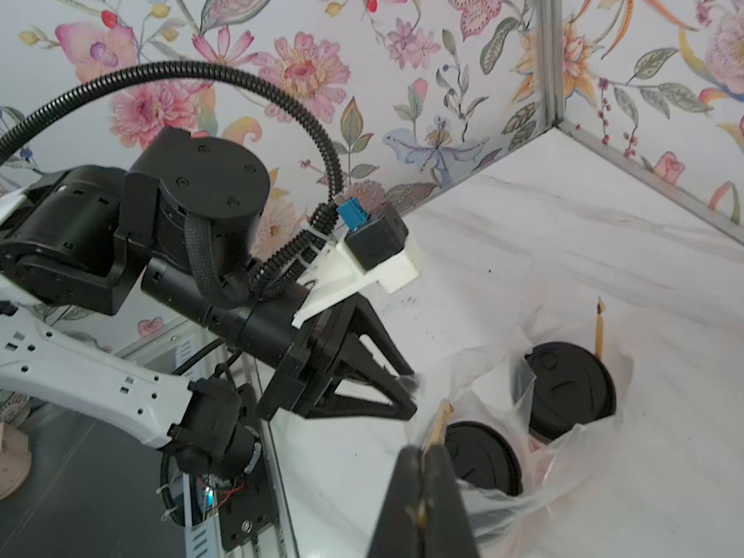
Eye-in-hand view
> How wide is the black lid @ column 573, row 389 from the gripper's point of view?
Roughly 6.6 cm
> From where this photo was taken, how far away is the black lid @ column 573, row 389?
Roughly 36.7 cm
